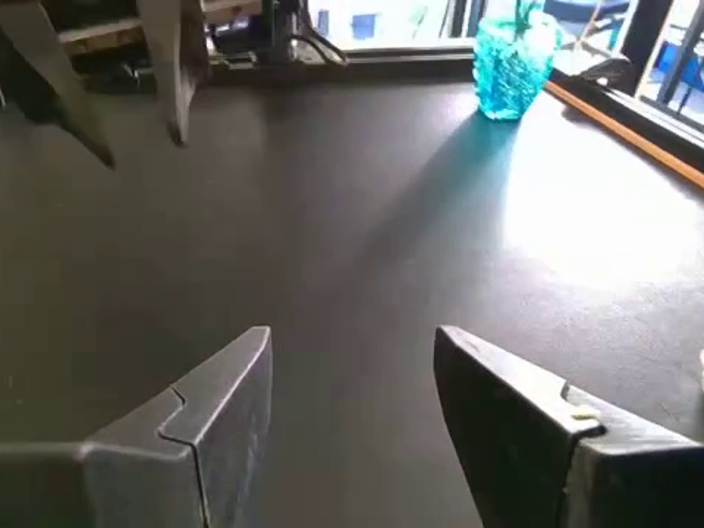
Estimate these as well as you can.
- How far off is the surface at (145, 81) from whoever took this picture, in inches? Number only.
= 23.6
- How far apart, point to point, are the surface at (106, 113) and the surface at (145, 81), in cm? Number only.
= 10.0
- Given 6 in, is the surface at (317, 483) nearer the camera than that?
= Nope.
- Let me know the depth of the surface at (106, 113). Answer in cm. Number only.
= 52.5
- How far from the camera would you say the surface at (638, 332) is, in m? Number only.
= 0.289
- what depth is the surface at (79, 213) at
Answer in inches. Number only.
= 14.3
